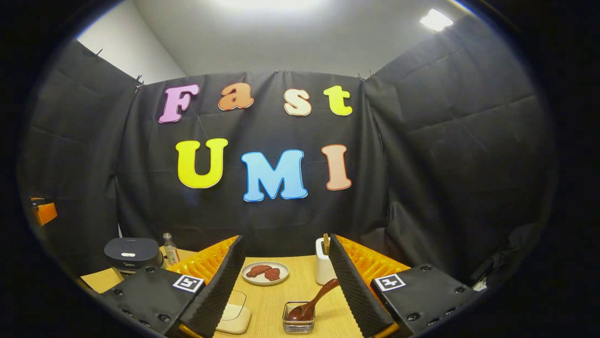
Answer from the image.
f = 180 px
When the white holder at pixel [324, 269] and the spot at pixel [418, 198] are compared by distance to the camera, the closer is the white holder at pixel [324, 269].
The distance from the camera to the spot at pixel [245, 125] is 1052 mm.
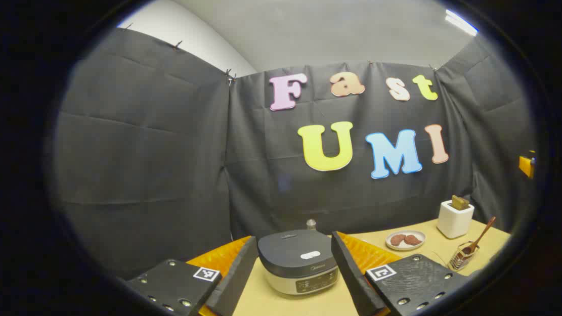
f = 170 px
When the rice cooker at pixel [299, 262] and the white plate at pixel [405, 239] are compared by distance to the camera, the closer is the rice cooker.
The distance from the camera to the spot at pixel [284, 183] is 992 mm.
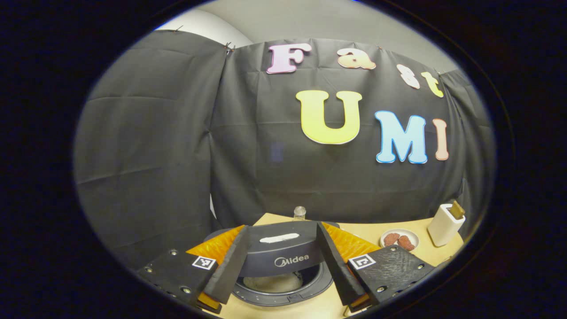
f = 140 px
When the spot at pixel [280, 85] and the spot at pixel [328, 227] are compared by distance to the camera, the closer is the spot at pixel [328, 227].
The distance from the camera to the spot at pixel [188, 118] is 668 mm.
